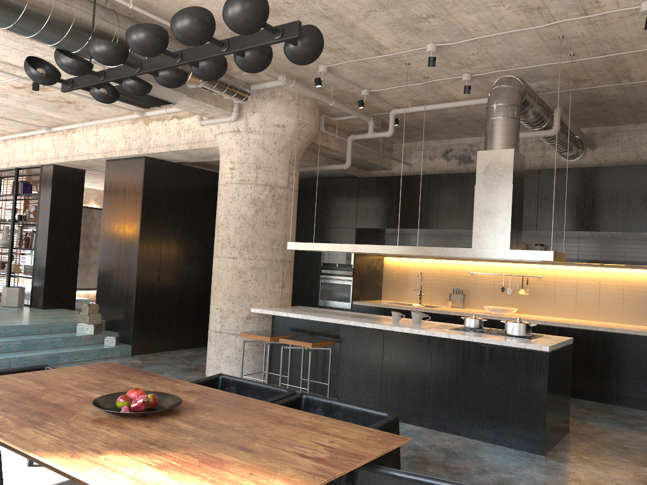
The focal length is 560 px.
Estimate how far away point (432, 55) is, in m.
5.50
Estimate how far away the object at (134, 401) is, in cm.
285.4
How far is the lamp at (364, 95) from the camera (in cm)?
712.7
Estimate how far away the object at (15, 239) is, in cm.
1142.3
